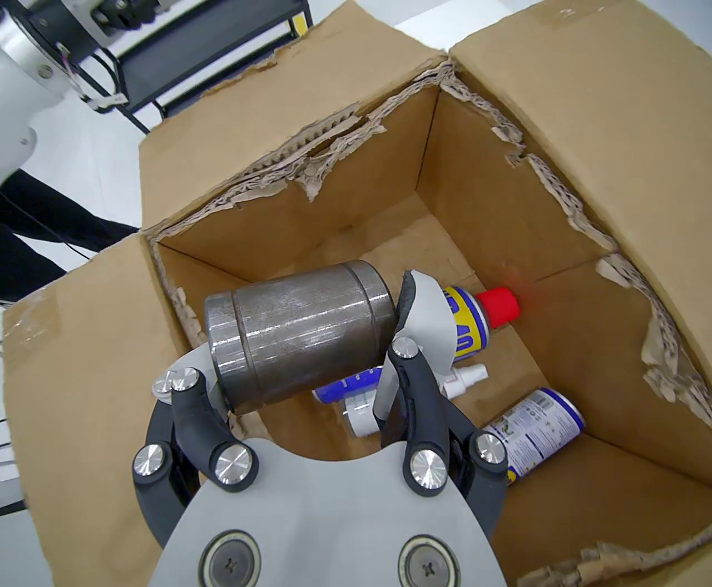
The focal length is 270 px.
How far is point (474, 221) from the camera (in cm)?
21.7
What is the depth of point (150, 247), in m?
0.17
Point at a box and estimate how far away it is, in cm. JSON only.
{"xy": [542, 159], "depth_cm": 13.3}
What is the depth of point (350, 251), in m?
0.30
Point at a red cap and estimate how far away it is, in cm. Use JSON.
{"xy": [500, 304], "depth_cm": 22.4}
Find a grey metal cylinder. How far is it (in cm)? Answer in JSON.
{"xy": [282, 337], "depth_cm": 9.8}
